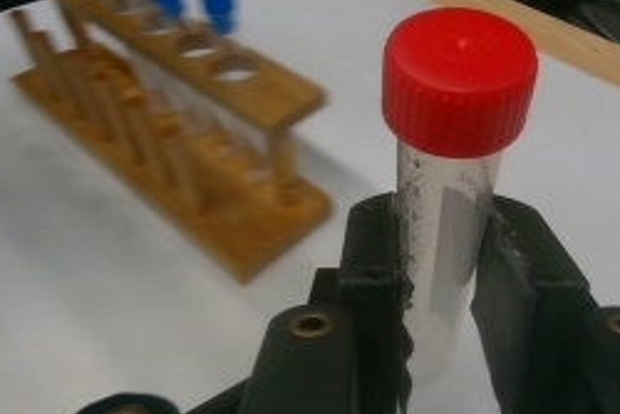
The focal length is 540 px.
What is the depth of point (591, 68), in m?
0.46
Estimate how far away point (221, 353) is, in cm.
24.9
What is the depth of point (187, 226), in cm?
28.1
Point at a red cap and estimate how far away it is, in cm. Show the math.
Pixel: (457, 53)
Edges: (385, 78), (531, 88)
Span in pixels = √((531 − 385)² + (88 − 78)²) = 146 px
True span ≈ 1.6 cm
Depth = focal length × true span ÷ span in pixels = 540 × 1.6 ÷ 146 = 5.9 cm
